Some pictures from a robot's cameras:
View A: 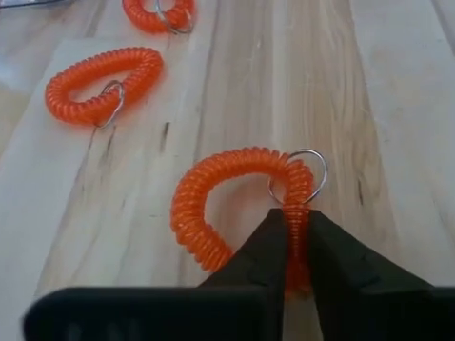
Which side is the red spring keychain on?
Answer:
Left.
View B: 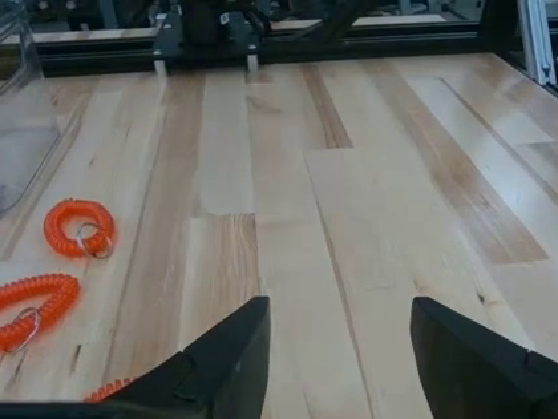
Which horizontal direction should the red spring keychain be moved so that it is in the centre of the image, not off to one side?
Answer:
Right.
